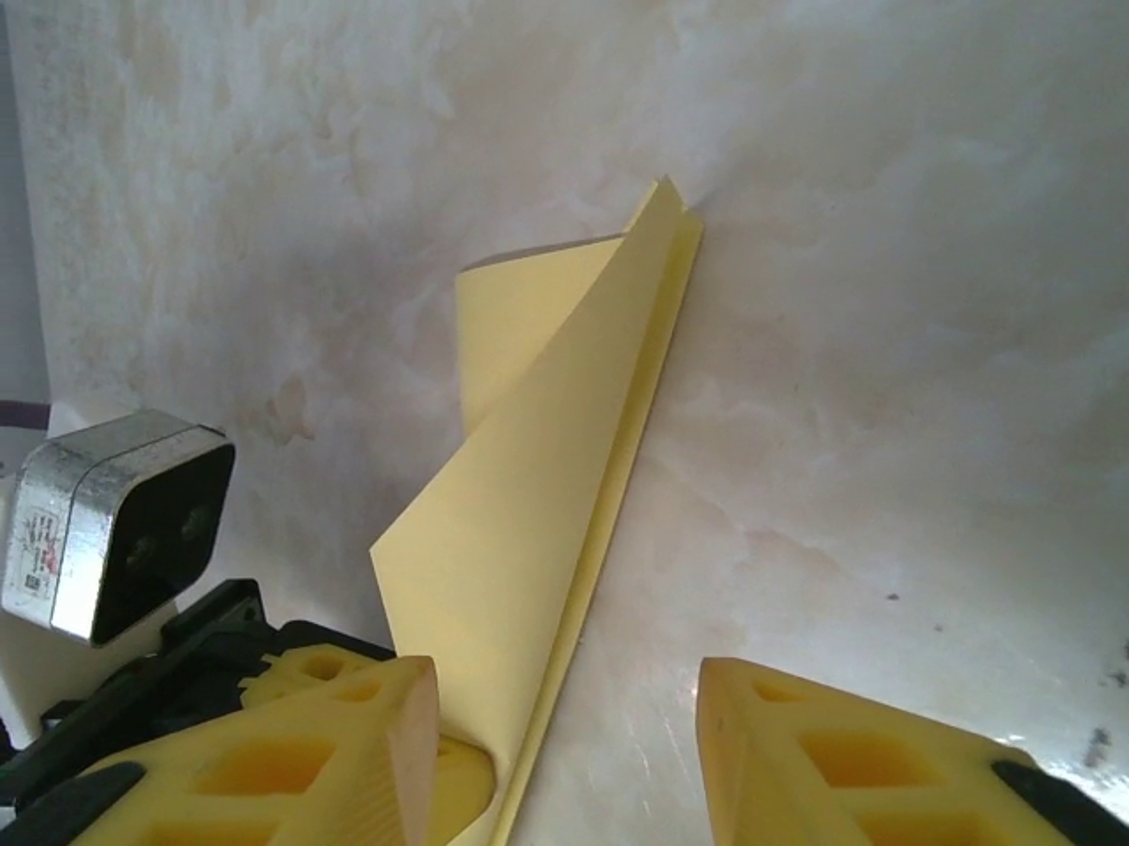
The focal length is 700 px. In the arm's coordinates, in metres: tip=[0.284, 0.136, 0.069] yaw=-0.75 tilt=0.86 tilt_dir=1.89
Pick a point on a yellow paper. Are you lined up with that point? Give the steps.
Yellow paper: at (487, 564)
Where the gripper would land if lowered vertically: (784, 594)
Gap right in the picture: about -0.053 m
Gap up in the picture: about 0.003 m
Picture right, in the arm's axes = (cos(yaw), sin(yaw)) = (cos(-0.75), sin(-0.75)) = (0.732, -0.682)
Picture up, in the arm's axes = (-sin(yaw), cos(yaw)) = (0.682, 0.732)
Move = gap right * picture right + gap up * picture up = -0.053 * (0.732, -0.682) + 0.003 * (0.682, 0.732) = (-0.037, 0.038) m
New position = tip + move = (0.284, 0.136) + (-0.037, 0.038) = (0.247, 0.174) m
Distance to move = sqrt((-0.037)^2 + 0.038^2) = 0.053 m
Lined up (within 0.02 m)? 0.053 >= 0.02, so no
